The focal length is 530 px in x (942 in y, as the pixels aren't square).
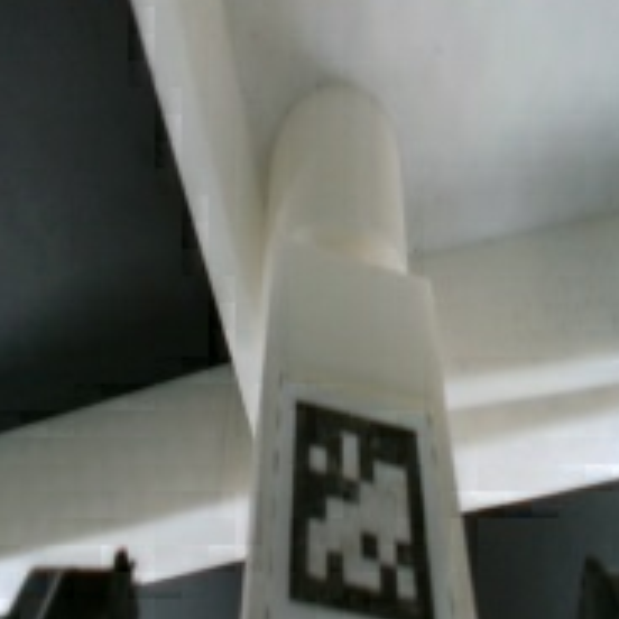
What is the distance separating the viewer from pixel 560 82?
0.402 feet

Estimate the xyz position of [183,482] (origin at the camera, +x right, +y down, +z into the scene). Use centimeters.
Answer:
(-3.8, 2.9, 15.9)

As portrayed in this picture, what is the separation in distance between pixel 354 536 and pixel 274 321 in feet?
0.09

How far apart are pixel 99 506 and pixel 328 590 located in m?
0.12

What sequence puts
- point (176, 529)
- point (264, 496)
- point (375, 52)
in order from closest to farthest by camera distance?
point (264, 496) < point (375, 52) < point (176, 529)

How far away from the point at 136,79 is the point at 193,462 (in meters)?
0.07

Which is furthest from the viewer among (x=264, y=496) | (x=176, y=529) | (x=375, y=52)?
(x=176, y=529)

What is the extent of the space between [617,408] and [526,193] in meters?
0.04

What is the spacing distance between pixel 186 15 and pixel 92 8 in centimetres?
3.9

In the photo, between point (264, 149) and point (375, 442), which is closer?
point (375, 442)

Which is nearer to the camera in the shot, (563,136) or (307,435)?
(307,435)

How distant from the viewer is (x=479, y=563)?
227 millimetres

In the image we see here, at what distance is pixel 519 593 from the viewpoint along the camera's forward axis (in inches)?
9.37

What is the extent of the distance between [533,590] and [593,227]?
0.13 meters

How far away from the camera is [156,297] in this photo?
0.16 m

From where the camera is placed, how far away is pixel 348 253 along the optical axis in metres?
0.10

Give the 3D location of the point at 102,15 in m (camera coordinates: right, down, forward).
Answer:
(-0.046, -0.036, 0.119)

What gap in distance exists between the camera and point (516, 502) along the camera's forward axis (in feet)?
0.67

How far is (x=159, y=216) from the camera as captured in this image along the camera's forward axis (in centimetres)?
14.4

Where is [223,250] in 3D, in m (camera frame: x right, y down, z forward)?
(-0.018, -0.007, 0.110)

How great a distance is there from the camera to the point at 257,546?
0.07 m

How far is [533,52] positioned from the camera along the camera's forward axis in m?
0.12

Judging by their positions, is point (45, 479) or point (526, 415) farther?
point (45, 479)
